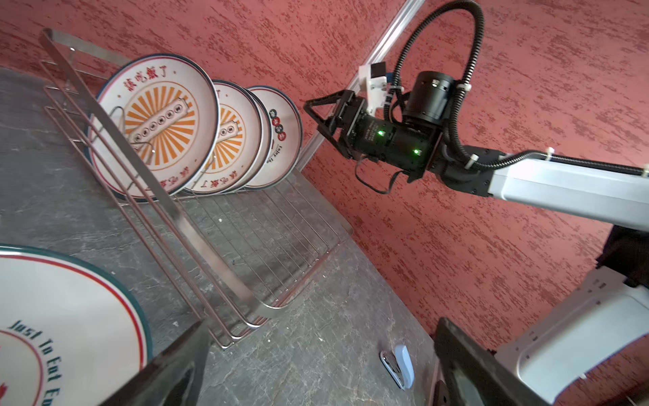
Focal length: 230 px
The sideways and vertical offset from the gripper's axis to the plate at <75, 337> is 19.8 cm to the left and 8.7 cm down.
